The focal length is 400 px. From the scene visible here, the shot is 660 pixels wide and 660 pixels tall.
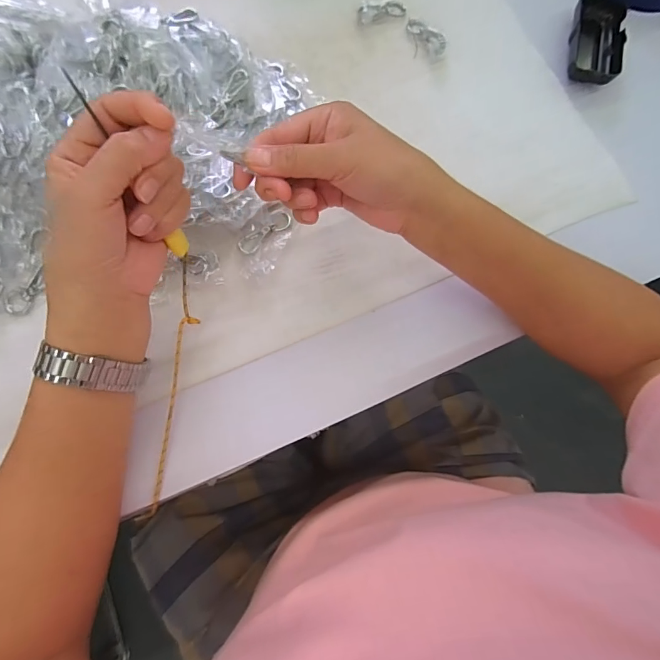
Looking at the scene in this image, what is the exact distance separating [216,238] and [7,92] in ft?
0.717

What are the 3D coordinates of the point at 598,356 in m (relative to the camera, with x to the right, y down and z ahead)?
(0.214, 0.020, 0.325)

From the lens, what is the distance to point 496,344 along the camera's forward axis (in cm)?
35.7

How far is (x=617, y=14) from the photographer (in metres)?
0.409

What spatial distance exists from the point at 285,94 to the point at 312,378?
11.03 inches

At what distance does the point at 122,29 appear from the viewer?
1.021 ft

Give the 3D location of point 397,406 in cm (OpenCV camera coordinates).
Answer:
(8.3, 9.2, 50.7)

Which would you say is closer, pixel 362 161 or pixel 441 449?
pixel 362 161

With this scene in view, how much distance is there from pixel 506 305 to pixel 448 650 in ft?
0.773

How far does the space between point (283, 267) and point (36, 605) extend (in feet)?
0.933

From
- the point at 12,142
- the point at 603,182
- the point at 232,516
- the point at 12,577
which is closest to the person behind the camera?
the point at 12,577

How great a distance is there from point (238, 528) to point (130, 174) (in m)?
0.366

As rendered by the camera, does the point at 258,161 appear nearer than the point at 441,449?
Yes

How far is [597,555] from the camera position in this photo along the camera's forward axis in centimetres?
22.2

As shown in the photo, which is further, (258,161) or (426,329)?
(426,329)

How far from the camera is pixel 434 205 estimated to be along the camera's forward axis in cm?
26.5

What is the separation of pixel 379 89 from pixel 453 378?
1.170 ft

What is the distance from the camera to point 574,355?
33.8 centimetres

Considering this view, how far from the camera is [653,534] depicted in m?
0.226

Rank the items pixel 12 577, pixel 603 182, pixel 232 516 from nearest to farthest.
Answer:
pixel 12 577 → pixel 603 182 → pixel 232 516

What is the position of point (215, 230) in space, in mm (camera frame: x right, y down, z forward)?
(-112, -98, 381)

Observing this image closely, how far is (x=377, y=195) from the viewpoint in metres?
0.265

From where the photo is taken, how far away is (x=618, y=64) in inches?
15.71
